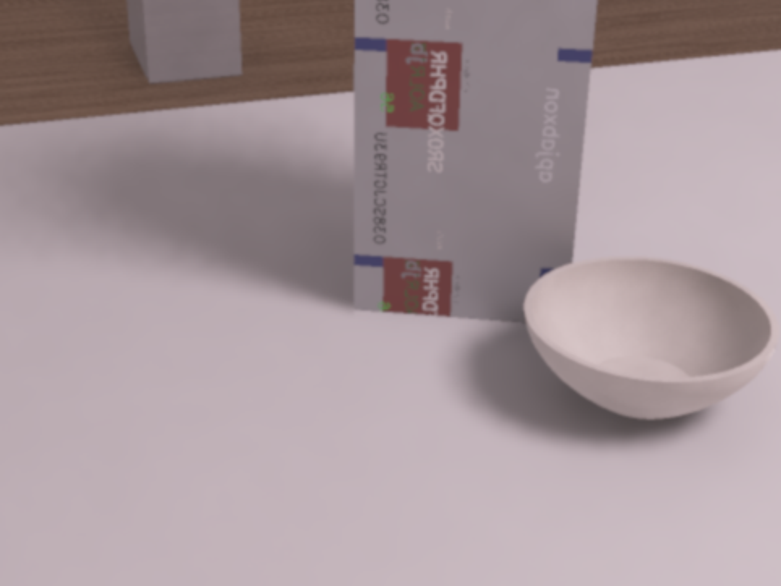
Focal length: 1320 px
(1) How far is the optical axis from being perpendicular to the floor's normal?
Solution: 29°
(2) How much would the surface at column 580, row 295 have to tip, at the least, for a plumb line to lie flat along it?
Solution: 31°
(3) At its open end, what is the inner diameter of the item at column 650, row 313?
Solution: 9.9 centimetres
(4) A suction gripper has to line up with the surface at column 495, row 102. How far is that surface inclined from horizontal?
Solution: 90°
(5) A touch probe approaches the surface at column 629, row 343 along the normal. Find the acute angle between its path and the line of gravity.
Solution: 39°
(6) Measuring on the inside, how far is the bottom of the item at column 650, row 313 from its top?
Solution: 3.5 centimetres
